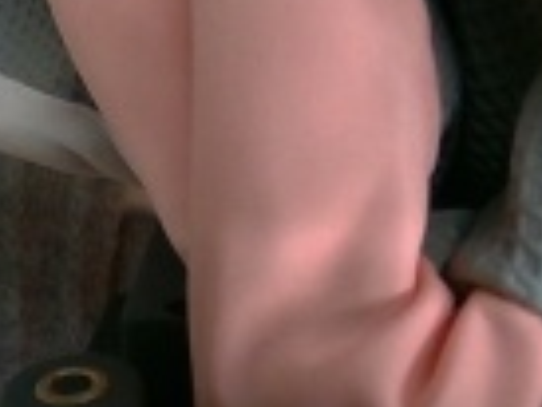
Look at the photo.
* **distance from camera to the surface at 263,84:** 6.4 cm
* **spatial distance the surface at 251,73 to the surface at 65,341:** 12.9 cm
* **the surface at 255,136/the surface at 65,341 closer to camera:** The surface at 255,136
* **3D dist the surface at 302,191 to the surface at 255,136:** 0.5 cm
* **estimated depth of the surface at 219,45:** 6.5 cm
